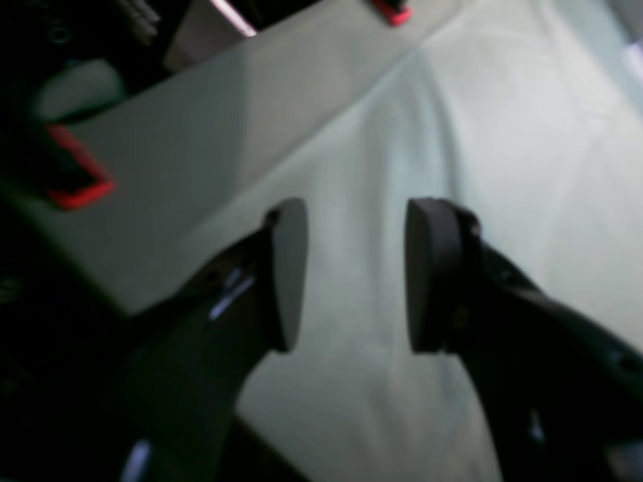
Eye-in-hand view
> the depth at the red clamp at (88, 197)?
around 25 cm
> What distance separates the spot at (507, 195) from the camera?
around 36 cm
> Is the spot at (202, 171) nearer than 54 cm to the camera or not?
yes
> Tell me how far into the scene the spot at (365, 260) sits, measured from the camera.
around 29 cm
